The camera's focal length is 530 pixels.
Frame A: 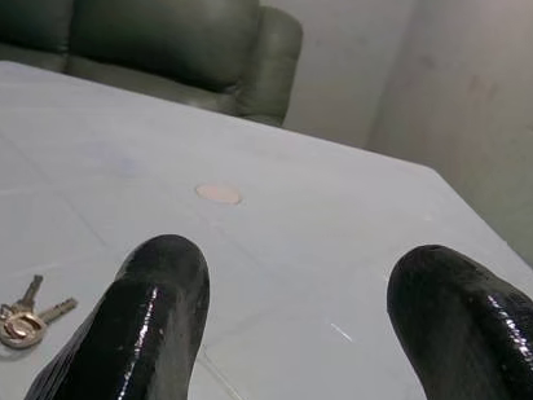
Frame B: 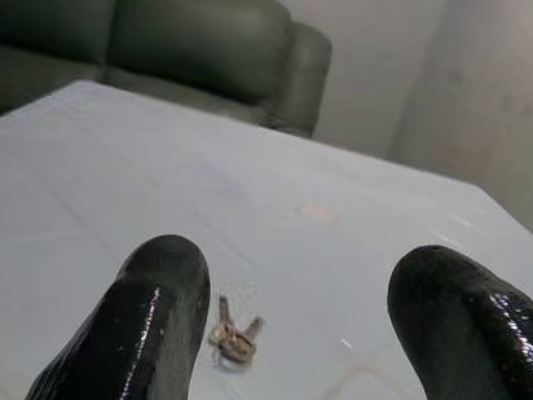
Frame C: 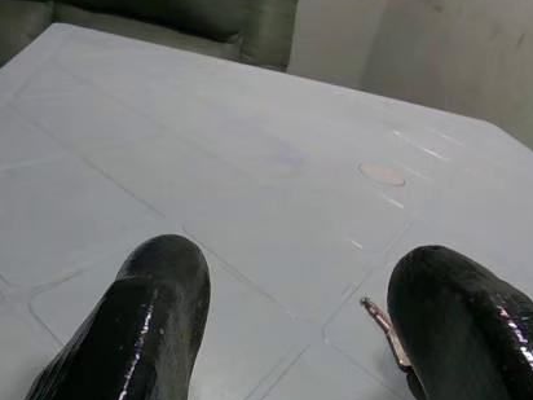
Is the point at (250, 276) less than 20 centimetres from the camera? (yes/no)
No.

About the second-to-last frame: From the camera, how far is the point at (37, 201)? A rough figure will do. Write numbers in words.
Forty-five centimetres.

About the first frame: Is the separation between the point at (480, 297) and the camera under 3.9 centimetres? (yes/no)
No.

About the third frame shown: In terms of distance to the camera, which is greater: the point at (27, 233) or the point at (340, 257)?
The point at (340, 257).

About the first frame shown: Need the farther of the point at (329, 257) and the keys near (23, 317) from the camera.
The point at (329, 257).

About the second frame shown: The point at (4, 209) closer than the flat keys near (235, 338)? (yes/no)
No.

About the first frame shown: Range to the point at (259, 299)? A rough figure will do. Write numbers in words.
Thirty-eight centimetres.

